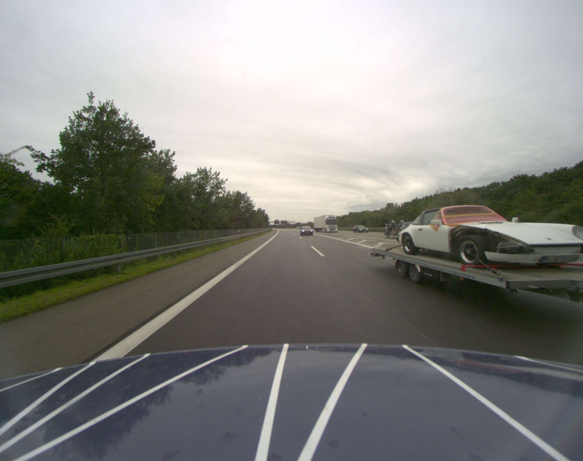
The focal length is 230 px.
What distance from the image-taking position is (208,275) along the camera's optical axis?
844cm

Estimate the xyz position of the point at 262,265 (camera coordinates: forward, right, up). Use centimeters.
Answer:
(1018, -134, -152)

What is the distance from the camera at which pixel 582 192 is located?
259 centimetres

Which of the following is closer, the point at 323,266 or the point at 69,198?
the point at 323,266

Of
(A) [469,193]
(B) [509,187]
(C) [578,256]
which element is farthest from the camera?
(A) [469,193]

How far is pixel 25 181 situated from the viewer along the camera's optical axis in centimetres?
976

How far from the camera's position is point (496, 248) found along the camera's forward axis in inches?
142

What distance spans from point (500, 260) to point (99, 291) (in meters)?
8.98

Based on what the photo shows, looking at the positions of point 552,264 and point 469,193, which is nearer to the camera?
point 552,264

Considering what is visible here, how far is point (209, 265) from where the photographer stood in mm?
10494

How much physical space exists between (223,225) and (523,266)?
127 ft

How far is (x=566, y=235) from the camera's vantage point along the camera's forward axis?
2733 mm

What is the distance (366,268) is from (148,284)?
7.58m

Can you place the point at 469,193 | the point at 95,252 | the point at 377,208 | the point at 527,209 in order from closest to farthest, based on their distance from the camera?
the point at 527,209, the point at 95,252, the point at 469,193, the point at 377,208

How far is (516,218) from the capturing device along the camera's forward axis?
130 inches

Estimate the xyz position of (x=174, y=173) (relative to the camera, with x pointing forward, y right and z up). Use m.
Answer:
(22.69, -11.71, 5.59)

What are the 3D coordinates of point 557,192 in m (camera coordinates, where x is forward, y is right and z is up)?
(2.85, 3.17, 0.46)

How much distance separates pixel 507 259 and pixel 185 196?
23.9 meters

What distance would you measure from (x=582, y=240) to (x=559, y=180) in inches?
28.3

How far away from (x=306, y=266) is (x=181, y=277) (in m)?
4.73

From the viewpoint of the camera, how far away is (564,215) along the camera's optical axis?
276 centimetres

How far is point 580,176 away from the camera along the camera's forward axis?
8.67ft

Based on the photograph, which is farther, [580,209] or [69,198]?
[69,198]
